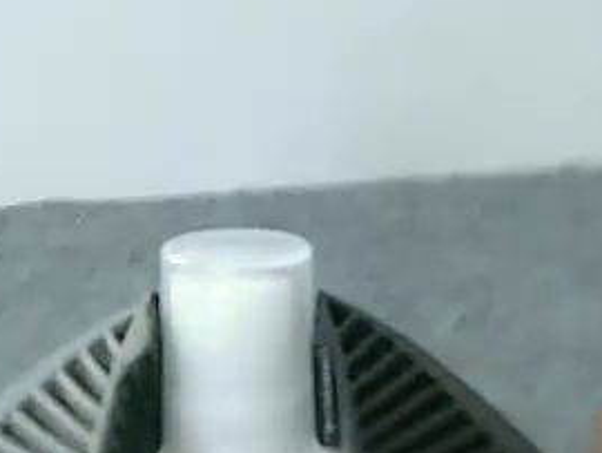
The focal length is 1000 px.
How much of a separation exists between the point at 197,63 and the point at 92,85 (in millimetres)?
62

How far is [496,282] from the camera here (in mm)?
530

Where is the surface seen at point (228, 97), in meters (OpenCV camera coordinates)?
(-0.043, -0.076, 0.586)

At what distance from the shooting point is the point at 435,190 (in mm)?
590

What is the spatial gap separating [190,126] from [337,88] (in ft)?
0.298

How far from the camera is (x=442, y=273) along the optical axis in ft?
1.757

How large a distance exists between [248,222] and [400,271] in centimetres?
9.3

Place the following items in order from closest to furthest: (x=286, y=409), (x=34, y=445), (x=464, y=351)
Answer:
1. (x=34, y=445)
2. (x=286, y=409)
3. (x=464, y=351)

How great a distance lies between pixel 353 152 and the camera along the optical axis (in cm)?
61.8

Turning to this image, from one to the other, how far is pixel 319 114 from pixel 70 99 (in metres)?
0.147

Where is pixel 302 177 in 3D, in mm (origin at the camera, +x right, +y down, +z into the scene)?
(1, -30, 605)

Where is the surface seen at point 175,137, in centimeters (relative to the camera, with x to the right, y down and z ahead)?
(-7.6, -5.4, 60.2)

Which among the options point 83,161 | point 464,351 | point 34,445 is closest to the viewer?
point 34,445

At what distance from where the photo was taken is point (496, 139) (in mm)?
625

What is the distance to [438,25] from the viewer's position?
0.567 metres

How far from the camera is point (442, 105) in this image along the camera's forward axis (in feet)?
1.986

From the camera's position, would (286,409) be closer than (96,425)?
No

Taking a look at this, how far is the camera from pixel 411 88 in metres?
0.594

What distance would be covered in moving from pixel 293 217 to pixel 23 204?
0.530ft

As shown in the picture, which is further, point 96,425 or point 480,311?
point 480,311

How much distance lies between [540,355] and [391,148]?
0.593 ft

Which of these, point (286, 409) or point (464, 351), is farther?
point (464, 351)

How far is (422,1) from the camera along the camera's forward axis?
55.5cm
